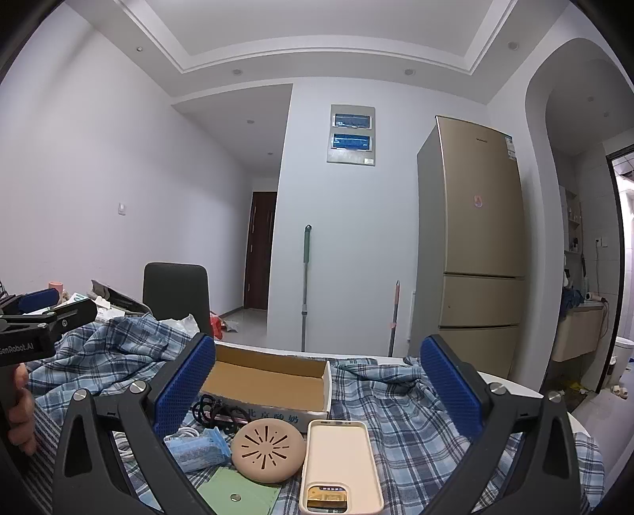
Compute the depth of pixel [165, 296] in camera coordinates. Answer in centimetres. Number only.
103.6
How far away from the viewer does pixel [464, 273] sit (centimetres)? Number only.
97.3
in the picture how much farther away pixel [135, 122] is than pixel [414, 453]
Answer in centimetres. Number only.
112.4
How far off is pixel [165, 296] from pixel [378, 236] (centimetres)? Number only.
127.7
